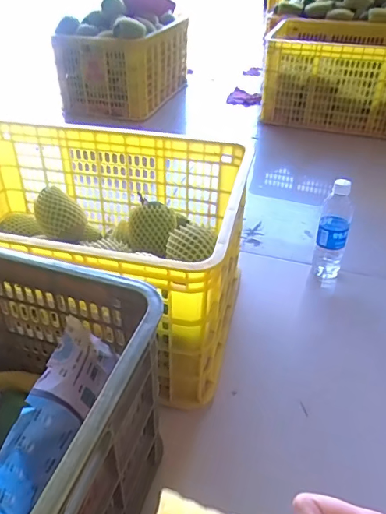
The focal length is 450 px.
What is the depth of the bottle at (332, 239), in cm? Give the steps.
Edges: (344, 178), (320, 285)
Real size ≈ 22.8 cm
Size in the image = sqrt((344 - 320)^2 + (285 - 178)^2) = 110 px
Distance from the camera = focal length * real size / size in the image = 450 * 22.8 / 110 = 93.3 cm
